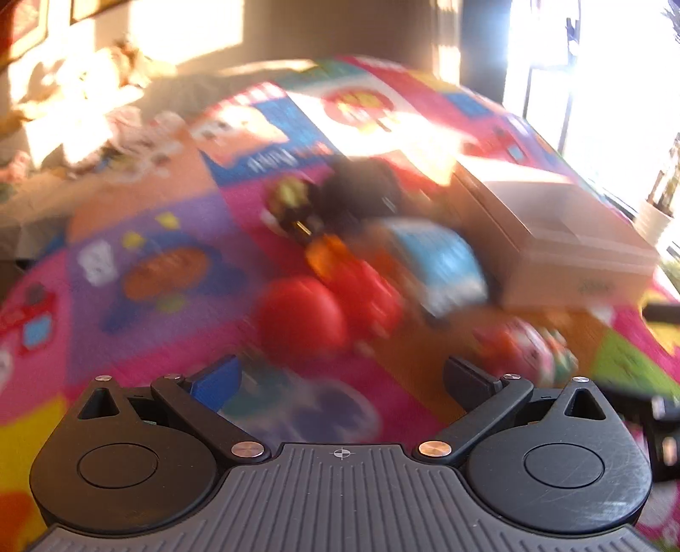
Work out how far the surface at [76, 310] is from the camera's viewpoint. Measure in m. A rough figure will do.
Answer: 0.21 m
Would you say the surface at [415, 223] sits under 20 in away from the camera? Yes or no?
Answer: yes
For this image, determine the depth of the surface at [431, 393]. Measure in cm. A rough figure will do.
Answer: 17 cm
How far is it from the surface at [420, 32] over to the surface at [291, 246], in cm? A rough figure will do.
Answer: 111 cm
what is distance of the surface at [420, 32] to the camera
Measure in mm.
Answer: 880 mm
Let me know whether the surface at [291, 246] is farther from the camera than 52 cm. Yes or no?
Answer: no
